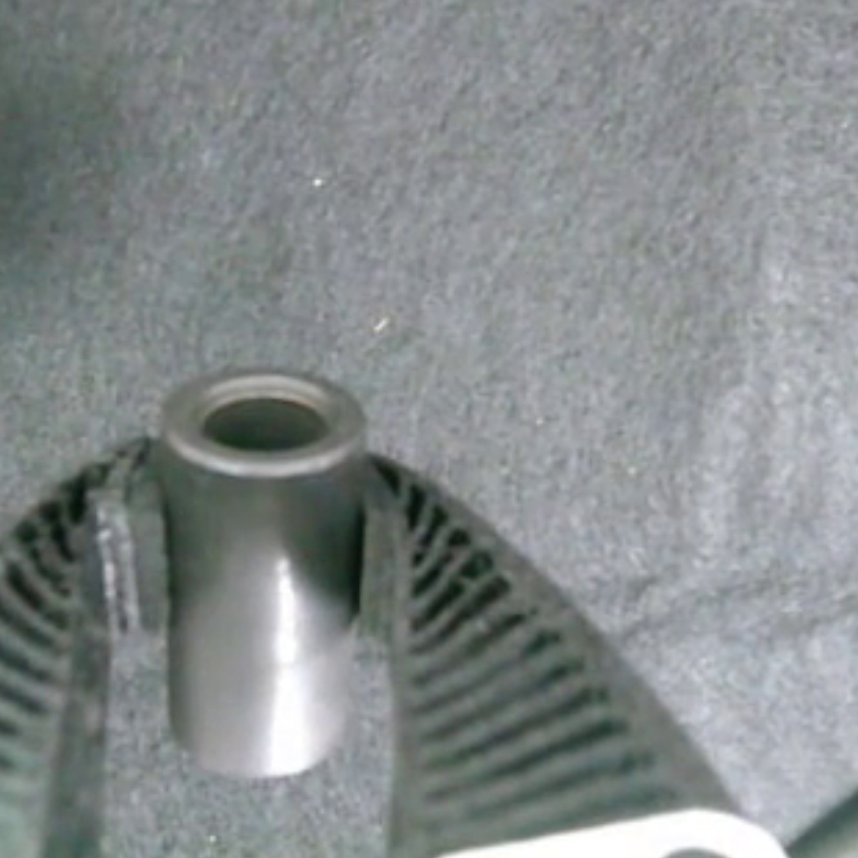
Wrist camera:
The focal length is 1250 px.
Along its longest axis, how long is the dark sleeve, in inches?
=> 1.6 inches
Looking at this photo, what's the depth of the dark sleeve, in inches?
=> 4.6 inches
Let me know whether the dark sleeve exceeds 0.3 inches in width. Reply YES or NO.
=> YES
